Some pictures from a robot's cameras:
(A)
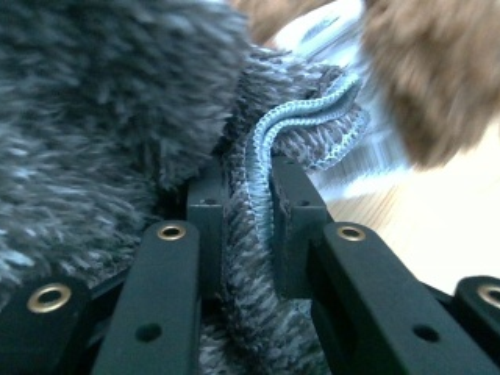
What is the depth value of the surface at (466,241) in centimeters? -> 18.8 centimetres
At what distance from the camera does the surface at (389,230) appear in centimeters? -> 18.1 centimetres
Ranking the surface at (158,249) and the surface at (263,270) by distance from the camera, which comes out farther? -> the surface at (263,270)
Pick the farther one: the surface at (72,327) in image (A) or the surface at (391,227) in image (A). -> the surface at (391,227) in image (A)
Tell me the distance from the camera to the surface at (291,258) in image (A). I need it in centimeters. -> 8.4 centimetres
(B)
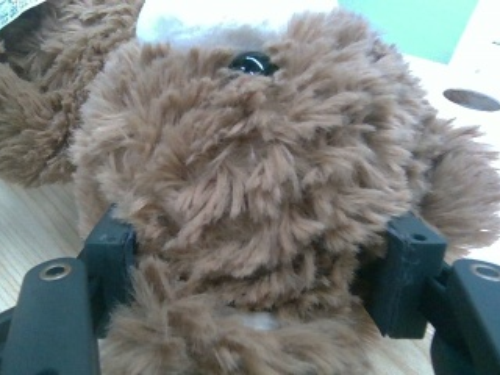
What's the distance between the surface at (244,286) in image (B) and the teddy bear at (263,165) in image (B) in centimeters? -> 2.7 centimetres
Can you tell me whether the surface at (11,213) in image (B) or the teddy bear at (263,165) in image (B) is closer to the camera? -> the teddy bear at (263,165) in image (B)
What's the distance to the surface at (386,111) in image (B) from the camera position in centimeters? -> 8.3 centimetres
